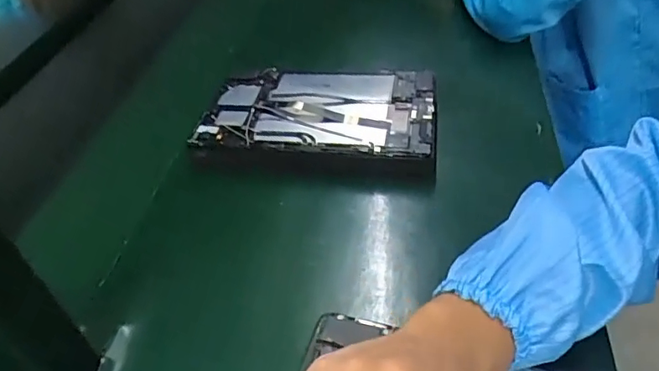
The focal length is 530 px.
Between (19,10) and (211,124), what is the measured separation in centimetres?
158.4

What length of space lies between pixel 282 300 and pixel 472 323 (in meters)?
0.180

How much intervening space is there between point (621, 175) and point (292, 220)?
25.9 cm

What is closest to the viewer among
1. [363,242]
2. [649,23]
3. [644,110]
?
[363,242]

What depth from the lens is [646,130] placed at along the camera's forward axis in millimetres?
352

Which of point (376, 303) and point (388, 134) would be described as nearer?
point (376, 303)

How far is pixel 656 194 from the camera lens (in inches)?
13.14

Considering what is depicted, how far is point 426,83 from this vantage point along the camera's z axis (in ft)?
1.842

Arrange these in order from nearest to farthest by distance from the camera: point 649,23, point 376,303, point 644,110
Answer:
point 376,303 → point 649,23 → point 644,110

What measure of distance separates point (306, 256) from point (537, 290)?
0.656 ft

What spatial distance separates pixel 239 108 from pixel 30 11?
1.591m

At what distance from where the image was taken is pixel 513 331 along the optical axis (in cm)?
28.4

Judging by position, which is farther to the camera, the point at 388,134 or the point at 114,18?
the point at 114,18

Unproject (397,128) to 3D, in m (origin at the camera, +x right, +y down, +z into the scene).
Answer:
(0.067, -0.056, 0.516)

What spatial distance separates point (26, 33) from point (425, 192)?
183.2cm

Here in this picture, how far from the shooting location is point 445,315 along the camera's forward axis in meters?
0.291

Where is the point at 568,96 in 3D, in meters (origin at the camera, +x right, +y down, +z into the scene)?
(0.360, -0.135, 0.794)

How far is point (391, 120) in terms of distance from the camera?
0.531 m

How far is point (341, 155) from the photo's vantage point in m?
0.501

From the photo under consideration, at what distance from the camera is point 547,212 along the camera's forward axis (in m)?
0.336

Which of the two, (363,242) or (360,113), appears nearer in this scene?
(363,242)

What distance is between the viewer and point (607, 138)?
831mm

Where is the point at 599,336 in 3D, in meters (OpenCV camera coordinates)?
(0.170, 0.095, 0.331)
